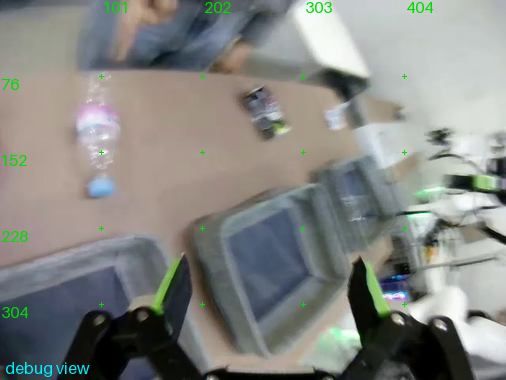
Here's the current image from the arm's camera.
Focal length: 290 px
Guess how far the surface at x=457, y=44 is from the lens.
I'd say 93.7 inches.

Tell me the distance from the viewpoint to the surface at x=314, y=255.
I'd estimate 23.4 inches.

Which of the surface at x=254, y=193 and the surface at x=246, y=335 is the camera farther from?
That would be the surface at x=254, y=193.

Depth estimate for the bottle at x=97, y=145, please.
The camera is 13.8 inches from the bottle at x=97, y=145.

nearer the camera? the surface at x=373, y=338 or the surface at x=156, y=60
The surface at x=373, y=338 is in front.

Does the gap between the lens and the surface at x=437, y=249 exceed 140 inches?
no

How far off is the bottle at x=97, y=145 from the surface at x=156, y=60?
About 12.0 inches apart.

